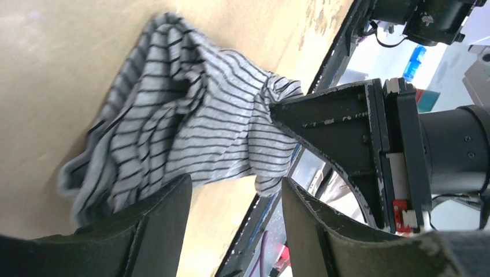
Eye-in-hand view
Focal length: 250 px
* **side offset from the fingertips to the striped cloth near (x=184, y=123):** 2.7 centimeters to the left
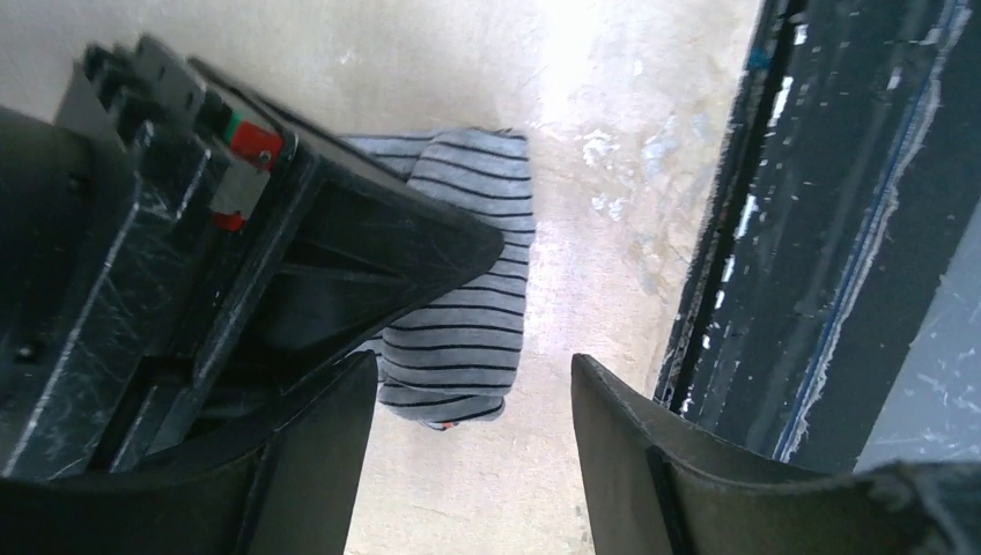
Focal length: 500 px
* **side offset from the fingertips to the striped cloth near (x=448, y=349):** 0.9 centimeters to the left
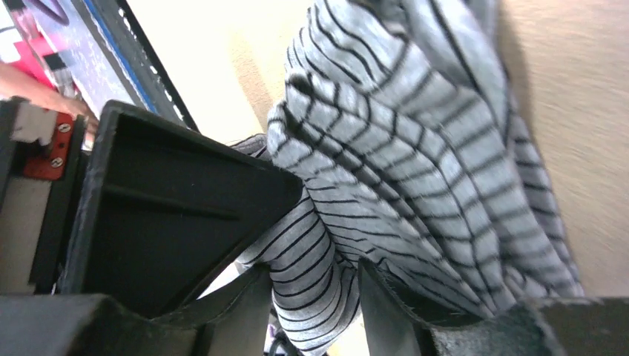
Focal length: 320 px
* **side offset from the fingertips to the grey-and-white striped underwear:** 2.3 centimeters to the right
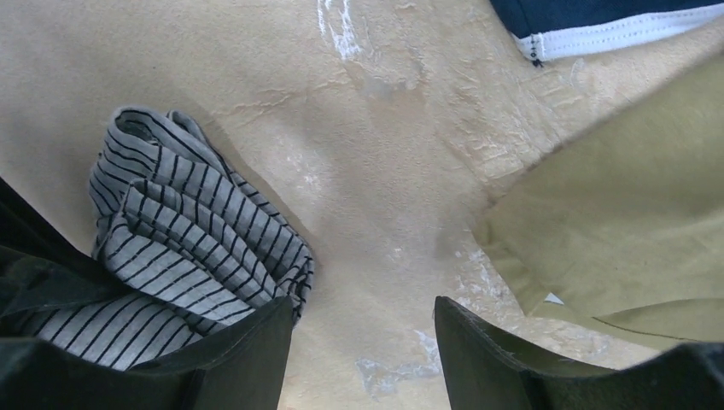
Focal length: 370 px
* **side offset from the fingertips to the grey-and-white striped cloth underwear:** 6.4 centimeters to the left
